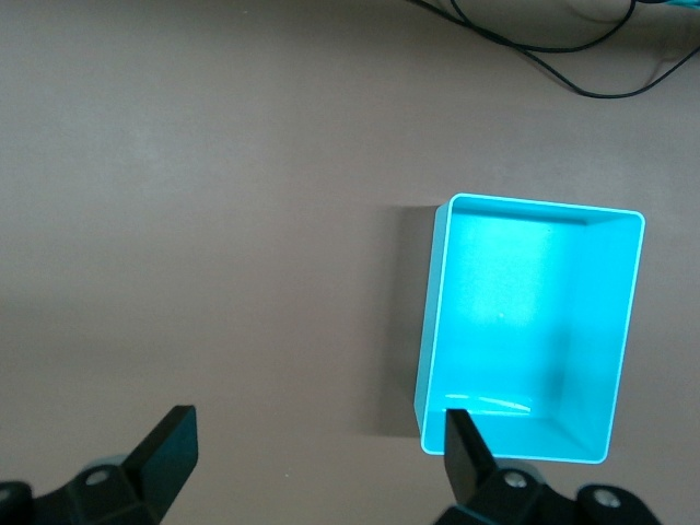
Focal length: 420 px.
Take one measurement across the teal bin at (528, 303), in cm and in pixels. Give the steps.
Actual span ≈ 25.1 cm
Edge pixels: (424, 320), (624, 343)
Span in pixels = sqrt((624 - 424)^2 + (343 - 320)^2) = 201 px
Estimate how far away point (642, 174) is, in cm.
60.5
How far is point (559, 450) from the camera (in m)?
0.55
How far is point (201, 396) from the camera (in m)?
0.60
